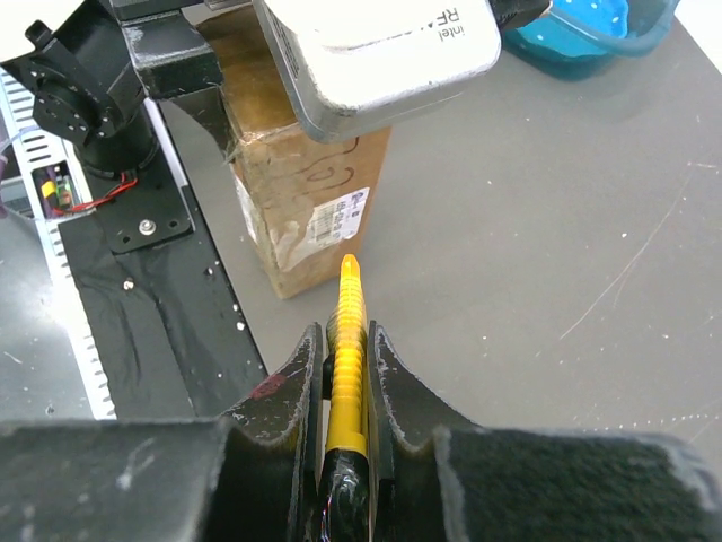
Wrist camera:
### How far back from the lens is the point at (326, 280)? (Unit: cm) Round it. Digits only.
40

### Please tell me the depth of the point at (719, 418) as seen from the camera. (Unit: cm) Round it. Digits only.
43

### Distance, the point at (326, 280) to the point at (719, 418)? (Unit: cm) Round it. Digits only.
41

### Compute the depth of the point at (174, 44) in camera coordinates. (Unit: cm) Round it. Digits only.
13

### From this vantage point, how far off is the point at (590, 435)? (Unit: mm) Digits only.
34

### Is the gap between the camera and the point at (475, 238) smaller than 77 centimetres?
Yes

